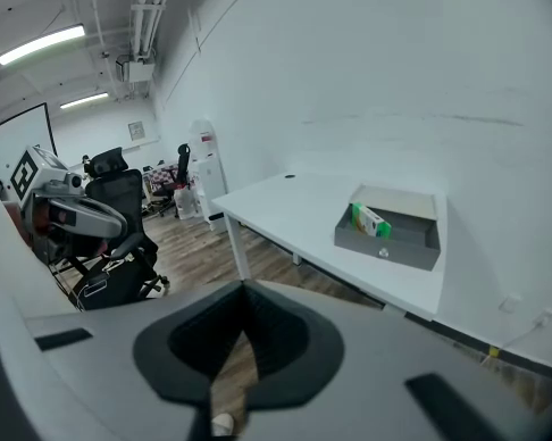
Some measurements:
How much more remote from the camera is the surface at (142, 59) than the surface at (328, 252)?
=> The surface at (142, 59) is 43.3 inches farther back.
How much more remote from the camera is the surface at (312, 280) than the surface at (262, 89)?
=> The surface at (312, 280) is 12.2 inches farther back.
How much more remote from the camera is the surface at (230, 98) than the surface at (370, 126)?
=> The surface at (230, 98) is 21.1 inches farther back.
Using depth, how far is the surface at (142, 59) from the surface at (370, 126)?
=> It comes to 136.8 inches.
